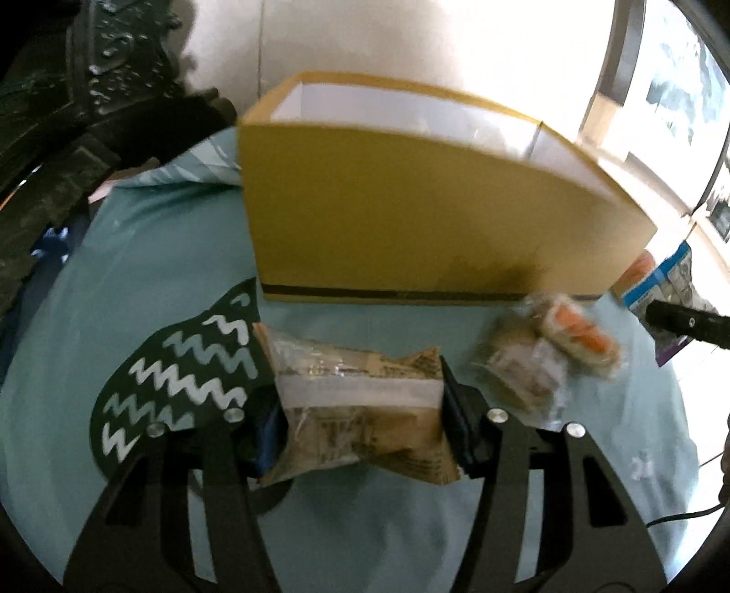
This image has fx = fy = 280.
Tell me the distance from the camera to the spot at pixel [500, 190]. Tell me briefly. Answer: Maybe 0.11 metres.
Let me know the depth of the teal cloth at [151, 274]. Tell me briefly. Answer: The depth is 0.18 metres.
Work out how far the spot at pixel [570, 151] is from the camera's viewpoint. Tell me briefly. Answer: Roughly 0.24 metres from the viewpoint.
